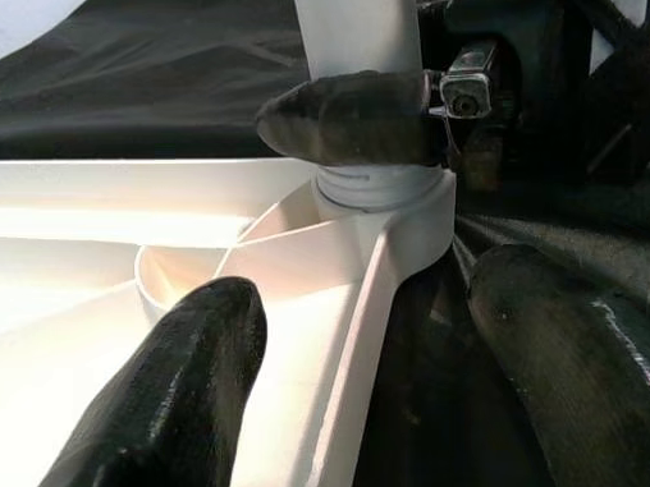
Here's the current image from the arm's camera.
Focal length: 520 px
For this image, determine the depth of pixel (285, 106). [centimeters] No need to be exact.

Pixel (285, 106) sits about 16 centimeters away.

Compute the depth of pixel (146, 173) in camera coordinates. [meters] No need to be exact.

About 0.25 meters from the camera.

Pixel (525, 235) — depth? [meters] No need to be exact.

It's roughly 0.21 meters from the lens.

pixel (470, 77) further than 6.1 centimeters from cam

yes

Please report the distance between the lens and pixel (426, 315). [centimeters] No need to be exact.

19 centimeters or so.

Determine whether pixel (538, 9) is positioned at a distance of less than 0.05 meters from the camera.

no

